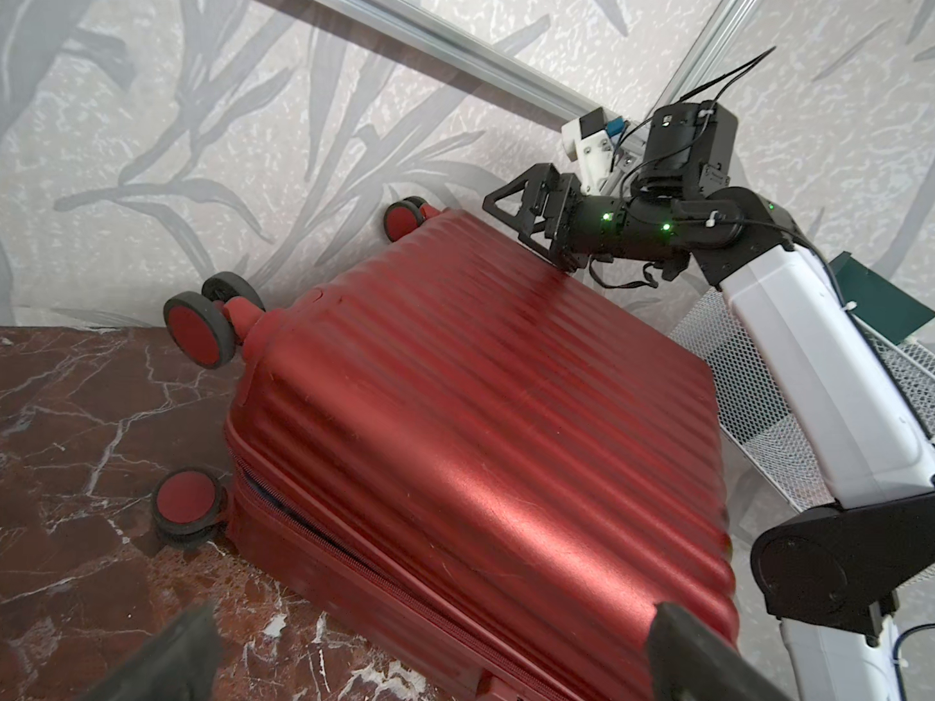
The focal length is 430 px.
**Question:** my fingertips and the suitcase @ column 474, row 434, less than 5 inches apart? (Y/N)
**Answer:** N

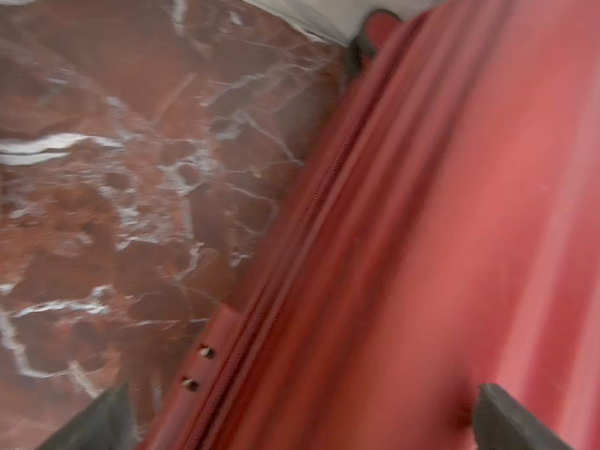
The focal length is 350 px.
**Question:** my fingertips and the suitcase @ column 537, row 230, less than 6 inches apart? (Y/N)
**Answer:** Y

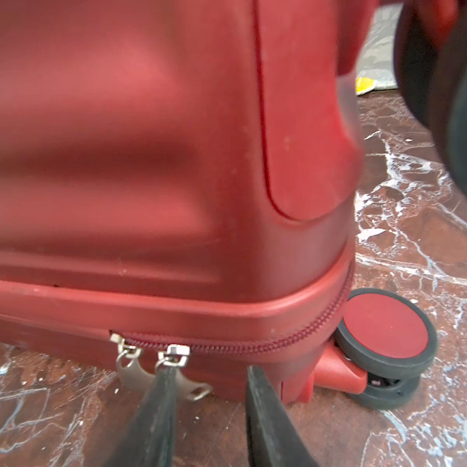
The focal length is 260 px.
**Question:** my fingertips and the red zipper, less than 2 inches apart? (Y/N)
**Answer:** Y

